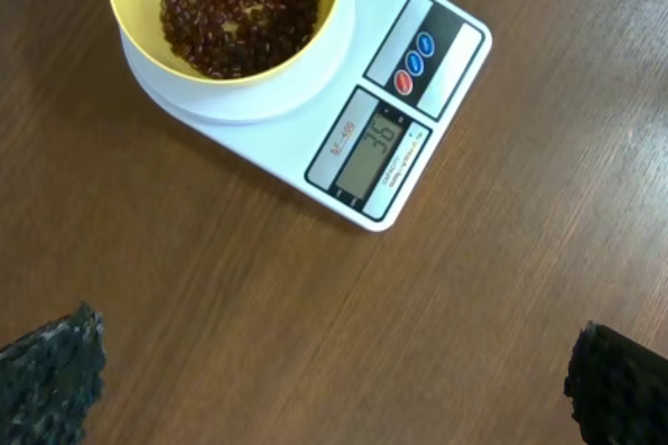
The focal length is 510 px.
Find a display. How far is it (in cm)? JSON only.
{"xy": [380, 136], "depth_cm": 31.4}
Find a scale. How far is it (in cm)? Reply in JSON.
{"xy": [338, 123], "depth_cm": 31.1}
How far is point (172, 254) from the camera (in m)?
0.32
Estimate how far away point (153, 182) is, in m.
0.33
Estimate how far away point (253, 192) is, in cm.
32.7
